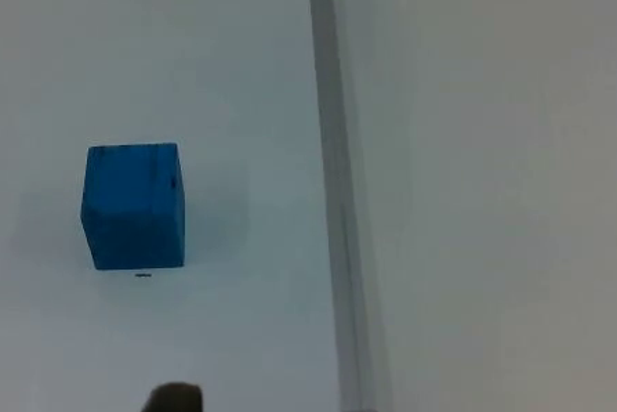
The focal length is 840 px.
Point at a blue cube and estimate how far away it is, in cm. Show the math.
Location: (134, 192)
Opposite edges: (133, 145), (133, 268)
Size in pixels = 268 - 145 = 123 px
Real size: about 6.7 cm
Depth = focal length * real size / size in pixels = 840 * 6.7 / 123 = 45.8 cm
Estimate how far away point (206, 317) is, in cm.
44.2
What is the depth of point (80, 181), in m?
0.509
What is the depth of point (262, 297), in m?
0.447
